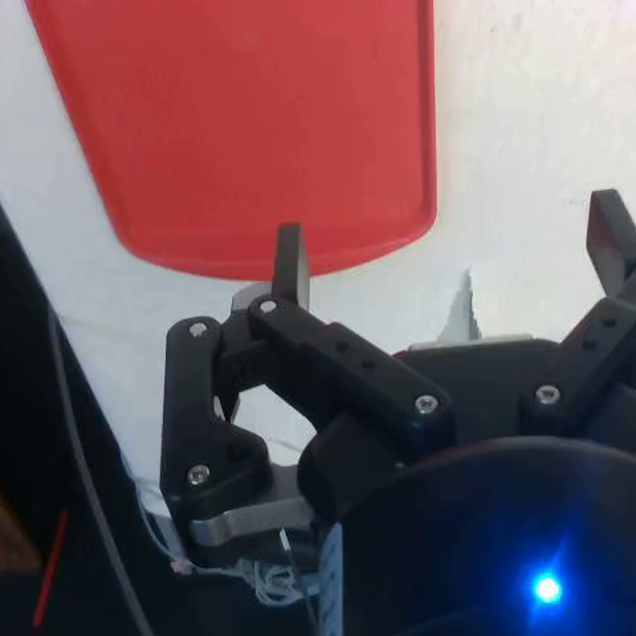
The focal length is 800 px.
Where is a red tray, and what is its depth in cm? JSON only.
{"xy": [231, 118], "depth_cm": 59.0}
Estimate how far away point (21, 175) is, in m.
0.635
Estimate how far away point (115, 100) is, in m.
0.581
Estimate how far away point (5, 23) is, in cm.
54.5
